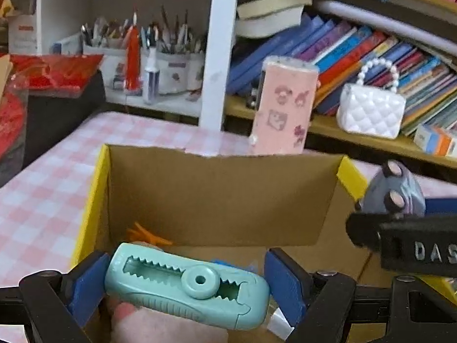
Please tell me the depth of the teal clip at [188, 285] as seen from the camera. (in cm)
12.4 cm
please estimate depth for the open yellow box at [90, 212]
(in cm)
23.2 cm
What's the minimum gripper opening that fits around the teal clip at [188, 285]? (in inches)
0.9 in
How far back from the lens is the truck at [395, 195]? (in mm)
184 mm
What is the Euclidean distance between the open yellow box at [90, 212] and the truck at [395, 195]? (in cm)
18.9 cm
